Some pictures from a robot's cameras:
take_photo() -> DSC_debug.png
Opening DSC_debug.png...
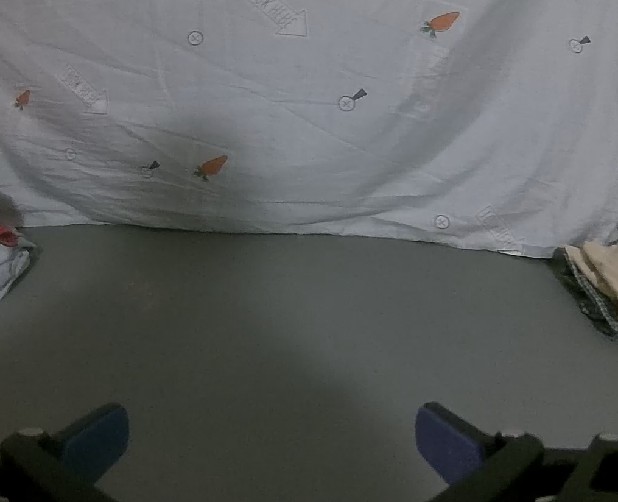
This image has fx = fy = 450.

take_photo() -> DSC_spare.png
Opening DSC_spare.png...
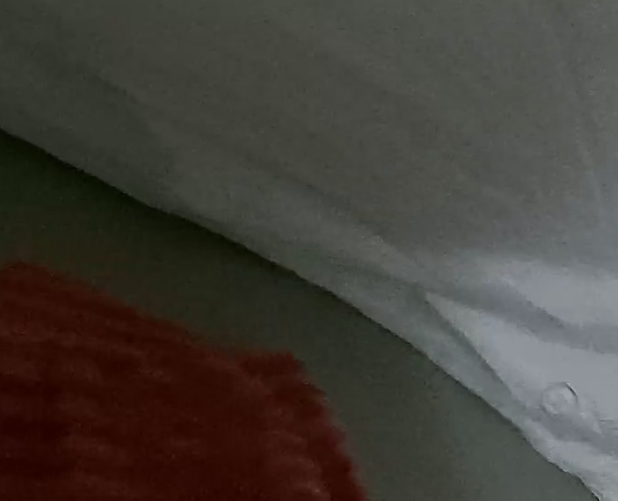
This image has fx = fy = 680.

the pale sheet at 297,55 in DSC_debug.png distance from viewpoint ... 70.9 centimetres.
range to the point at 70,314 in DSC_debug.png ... 61.7 centimetres.
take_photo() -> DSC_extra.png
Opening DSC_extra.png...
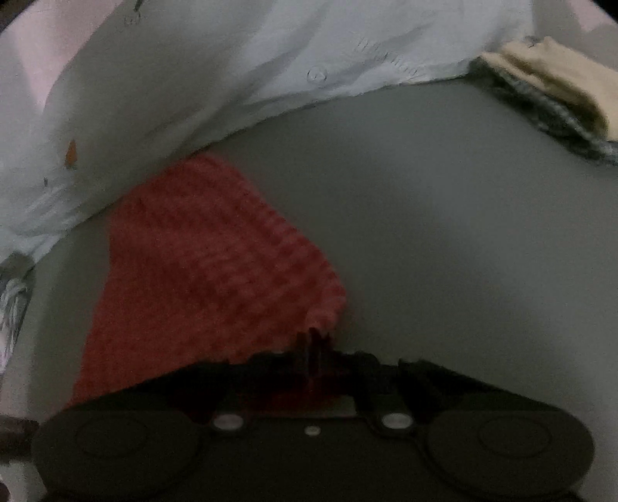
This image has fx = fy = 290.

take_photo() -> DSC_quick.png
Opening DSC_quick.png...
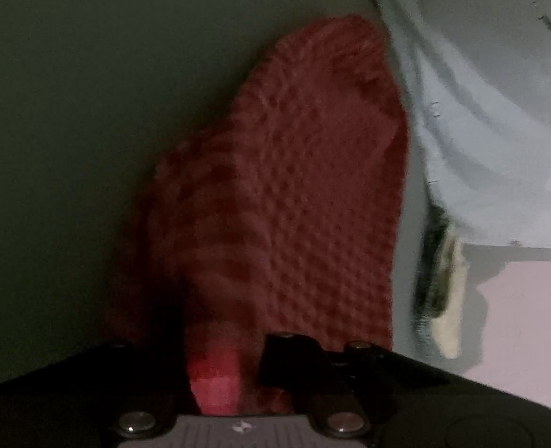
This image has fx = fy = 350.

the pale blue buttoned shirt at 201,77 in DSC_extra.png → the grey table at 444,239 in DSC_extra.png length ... 38.0 centimetres.
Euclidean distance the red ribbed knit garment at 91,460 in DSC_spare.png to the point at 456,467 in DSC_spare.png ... 26.6 centimetres.
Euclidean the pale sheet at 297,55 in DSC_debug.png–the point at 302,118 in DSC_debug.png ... 11.1 centimetres.
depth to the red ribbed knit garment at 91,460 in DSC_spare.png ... 24.5 centimetres.
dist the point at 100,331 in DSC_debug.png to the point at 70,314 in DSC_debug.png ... 7.6 centimetres.
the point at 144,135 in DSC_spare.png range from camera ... 34.0 centimetres.
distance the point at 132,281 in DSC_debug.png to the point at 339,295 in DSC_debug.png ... 34.4 centimetres.
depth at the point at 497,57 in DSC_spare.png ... 27.4 centimetres.
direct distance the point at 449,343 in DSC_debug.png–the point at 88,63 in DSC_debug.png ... 79.1 centimetres.
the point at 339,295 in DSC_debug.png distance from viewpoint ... 69.8 centimetres.
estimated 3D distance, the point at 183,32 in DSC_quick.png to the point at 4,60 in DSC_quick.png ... 10.3 centimetres.
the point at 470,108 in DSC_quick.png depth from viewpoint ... 54.3 centimetres.
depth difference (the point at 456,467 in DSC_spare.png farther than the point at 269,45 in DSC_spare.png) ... 14.0 centimetres.
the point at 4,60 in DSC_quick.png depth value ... 9.7 centimetres.
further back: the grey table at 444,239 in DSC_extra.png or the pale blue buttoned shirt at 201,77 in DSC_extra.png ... The pale blue buttoned shirt.
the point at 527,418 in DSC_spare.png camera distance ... 49.3 centimetres.
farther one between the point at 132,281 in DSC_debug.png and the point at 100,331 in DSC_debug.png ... The point at 132,281 in DSC_debug.png.
